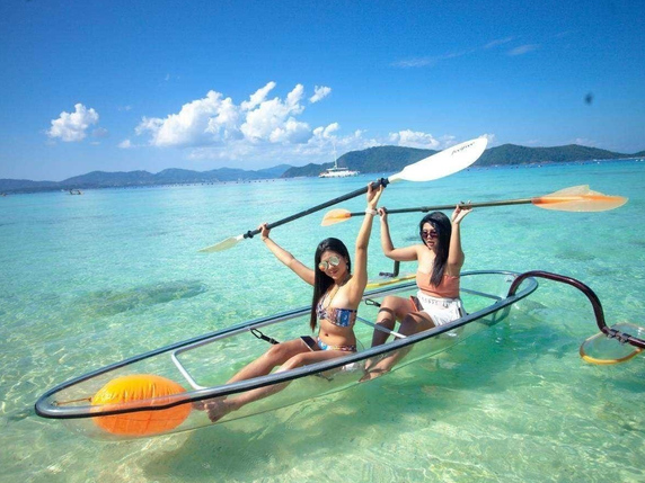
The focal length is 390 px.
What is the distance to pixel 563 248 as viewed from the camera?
11.1 m

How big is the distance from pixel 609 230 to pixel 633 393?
38.0ft

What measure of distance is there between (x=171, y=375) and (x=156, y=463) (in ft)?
4.49

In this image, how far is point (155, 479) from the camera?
336cm

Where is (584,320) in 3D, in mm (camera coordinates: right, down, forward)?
(4191, 1263, 5931)

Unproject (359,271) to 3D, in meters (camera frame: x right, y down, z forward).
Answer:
(0.35, 0.29, 3.57)

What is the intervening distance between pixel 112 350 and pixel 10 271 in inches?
363

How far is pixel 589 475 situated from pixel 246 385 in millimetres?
2862

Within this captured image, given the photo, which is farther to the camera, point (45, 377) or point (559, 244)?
point (559, 244)

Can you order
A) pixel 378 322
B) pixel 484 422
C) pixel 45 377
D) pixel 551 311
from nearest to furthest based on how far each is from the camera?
pixel 484 422 → pixel 378 322 → pixel 45 377 → pixel 551 311

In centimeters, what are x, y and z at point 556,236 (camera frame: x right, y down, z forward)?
(804, -15, 1280)

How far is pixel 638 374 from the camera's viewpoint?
4298 millimetres

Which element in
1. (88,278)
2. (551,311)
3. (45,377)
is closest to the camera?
(45,377)

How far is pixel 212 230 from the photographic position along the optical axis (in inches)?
803

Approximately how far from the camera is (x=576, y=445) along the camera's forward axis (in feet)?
11.0

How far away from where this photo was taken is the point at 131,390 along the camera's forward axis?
9.91 feet

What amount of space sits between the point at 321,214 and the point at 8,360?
19064 millimetres

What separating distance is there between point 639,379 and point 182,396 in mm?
4848

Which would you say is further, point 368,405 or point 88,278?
point 88,278

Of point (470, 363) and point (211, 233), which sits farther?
point (211, 233)

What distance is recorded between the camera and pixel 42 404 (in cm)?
317

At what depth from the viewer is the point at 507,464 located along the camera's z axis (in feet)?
10.5

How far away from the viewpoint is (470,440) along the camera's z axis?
3.52m
